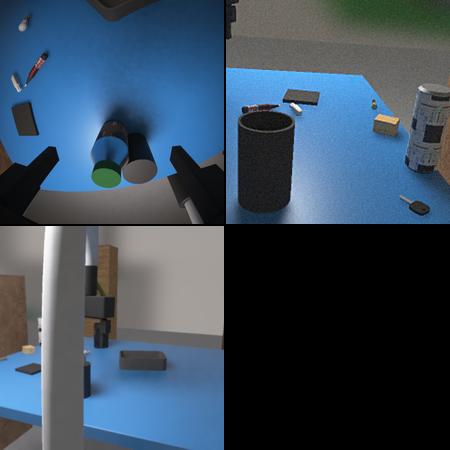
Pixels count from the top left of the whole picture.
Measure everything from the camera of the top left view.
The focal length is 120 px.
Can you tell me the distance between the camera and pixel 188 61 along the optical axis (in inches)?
6.83

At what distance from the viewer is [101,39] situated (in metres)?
0.180

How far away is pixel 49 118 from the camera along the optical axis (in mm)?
228

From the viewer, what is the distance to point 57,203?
1.314m

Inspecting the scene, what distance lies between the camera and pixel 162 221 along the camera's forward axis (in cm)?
129.2

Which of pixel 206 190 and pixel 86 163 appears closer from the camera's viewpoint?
pixel 206 190

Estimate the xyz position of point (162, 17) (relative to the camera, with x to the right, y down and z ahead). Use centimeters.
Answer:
(9.2, -18.3, 15.6)

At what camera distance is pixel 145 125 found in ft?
0.697

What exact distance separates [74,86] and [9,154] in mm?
367

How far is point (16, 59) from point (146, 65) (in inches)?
11.96

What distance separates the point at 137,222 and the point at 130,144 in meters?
2.156

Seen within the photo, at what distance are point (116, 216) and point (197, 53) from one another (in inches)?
79.70

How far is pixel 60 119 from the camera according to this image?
0.225 meters

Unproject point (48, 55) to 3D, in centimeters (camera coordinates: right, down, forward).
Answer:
(-13.2, -11.4, 19.5)

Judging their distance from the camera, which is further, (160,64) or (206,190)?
(160,64)

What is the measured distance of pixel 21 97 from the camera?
22.3cm
